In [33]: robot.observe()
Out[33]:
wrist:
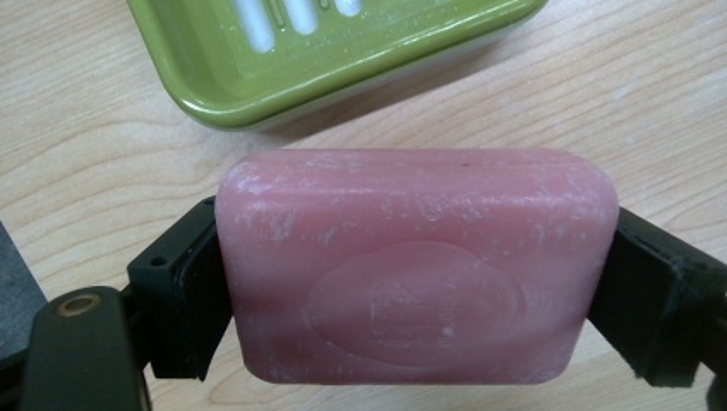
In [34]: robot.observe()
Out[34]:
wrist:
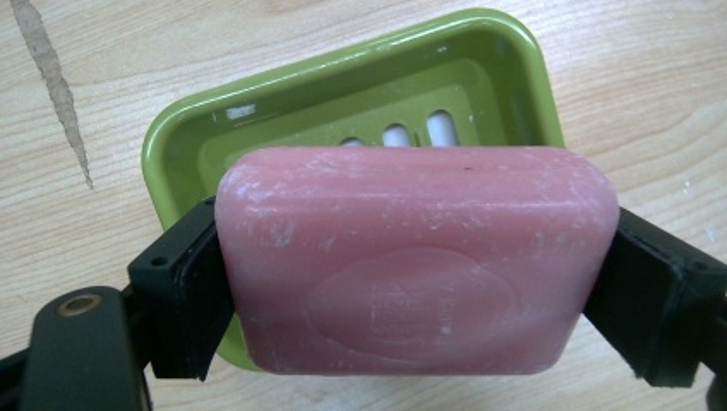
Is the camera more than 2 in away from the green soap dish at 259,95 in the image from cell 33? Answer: Yes
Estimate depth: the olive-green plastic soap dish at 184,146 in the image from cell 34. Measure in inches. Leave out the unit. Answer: 4.9
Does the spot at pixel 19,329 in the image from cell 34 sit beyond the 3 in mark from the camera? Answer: Yes
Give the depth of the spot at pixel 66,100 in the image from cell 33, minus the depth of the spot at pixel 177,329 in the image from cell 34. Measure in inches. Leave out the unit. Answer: 3.3
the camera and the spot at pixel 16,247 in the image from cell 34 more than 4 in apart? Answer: Yes
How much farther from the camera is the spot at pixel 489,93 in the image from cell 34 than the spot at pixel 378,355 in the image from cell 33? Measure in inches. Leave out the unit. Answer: 2.1
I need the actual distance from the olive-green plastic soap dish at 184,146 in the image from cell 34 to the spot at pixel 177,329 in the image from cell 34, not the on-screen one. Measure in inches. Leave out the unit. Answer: 2.9
